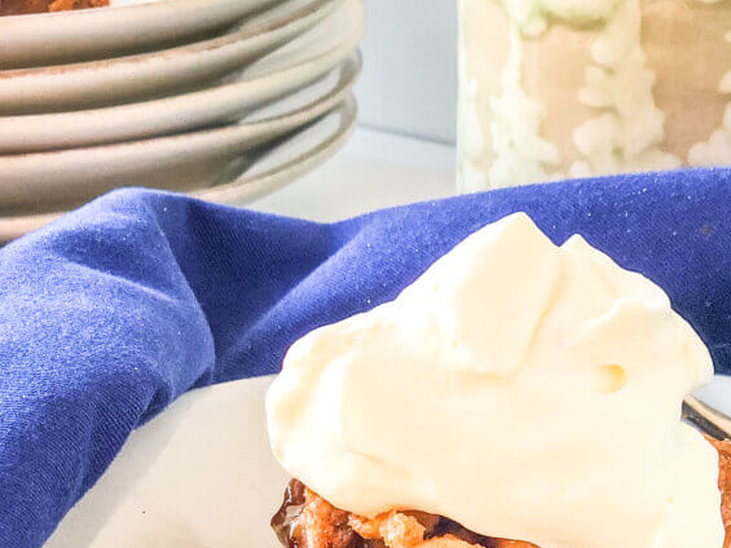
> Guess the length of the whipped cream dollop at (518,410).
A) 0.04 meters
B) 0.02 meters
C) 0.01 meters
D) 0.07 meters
D
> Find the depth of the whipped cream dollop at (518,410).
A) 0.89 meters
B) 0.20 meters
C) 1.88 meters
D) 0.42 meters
D
